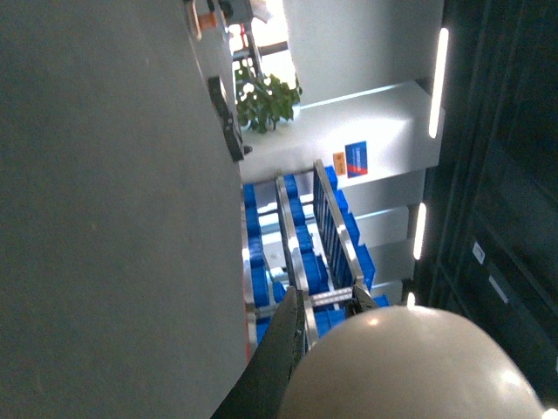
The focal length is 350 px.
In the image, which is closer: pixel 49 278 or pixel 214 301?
pixel 49 278

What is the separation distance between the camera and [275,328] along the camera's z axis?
0.08 meters

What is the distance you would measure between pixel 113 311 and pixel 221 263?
48.2cm

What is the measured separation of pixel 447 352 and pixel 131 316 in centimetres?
38.2

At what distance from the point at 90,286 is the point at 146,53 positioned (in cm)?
50.5

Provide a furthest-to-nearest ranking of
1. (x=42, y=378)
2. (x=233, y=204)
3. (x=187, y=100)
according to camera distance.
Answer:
(x=233, y=204), (x=187, y=100), (x=42, y=378)

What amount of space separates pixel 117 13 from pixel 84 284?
0.46 m

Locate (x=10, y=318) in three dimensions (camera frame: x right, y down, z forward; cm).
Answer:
(-18.7, 6.8, 23.4)

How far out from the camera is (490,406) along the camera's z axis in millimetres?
71

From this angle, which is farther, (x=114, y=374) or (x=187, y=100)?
(x=187, y=100)

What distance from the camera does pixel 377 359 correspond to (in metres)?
0.08

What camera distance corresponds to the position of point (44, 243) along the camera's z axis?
0.929ft

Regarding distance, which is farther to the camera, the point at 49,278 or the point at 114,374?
the point at 114,374

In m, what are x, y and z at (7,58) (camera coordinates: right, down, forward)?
(-0.236, -0.133, 0.293)

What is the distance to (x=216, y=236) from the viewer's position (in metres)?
0.86

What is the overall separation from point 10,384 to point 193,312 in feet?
1.19

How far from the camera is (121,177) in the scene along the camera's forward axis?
0.44m

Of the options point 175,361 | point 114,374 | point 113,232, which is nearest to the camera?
point 114,374

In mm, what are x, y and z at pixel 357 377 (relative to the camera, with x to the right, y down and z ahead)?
(15, 35, 77)

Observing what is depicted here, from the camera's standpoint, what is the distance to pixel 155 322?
0.44 metres

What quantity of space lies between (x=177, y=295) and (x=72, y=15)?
0.39m

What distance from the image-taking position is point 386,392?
0.07 m

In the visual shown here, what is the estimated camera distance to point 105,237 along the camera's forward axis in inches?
14.73
